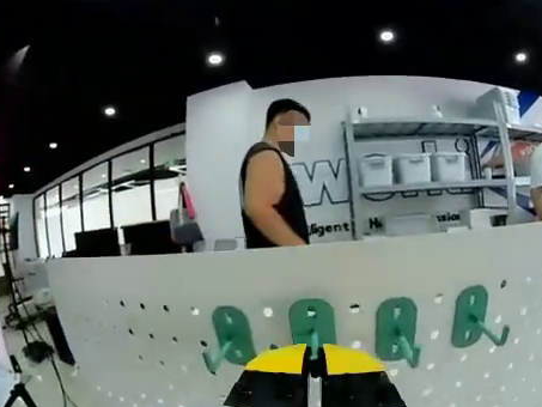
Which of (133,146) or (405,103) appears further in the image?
(133,146)

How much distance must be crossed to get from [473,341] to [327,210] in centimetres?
243.4

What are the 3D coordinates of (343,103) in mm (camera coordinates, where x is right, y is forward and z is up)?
(737, 2481, 1086)

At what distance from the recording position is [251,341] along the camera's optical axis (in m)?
0.143

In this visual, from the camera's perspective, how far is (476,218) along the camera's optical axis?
5.557 ft

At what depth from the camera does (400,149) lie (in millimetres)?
2319

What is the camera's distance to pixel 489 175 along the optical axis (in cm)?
165.9

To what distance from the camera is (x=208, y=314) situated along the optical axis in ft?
0.496

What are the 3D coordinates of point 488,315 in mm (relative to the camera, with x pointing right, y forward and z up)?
(137, 105, -70)

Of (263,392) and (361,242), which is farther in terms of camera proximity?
(361,242)

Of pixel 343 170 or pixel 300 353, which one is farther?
pixel 343 170

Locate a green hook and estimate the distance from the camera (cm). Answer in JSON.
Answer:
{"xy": [311, 325], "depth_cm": 13.1}

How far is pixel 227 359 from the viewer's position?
0.487 feet

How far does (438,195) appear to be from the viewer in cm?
219.8

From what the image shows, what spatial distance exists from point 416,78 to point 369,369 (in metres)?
3.112

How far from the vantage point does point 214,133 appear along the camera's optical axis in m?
2.588

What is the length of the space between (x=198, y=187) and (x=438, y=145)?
2.590 meters

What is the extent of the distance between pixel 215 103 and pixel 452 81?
9.015 ft
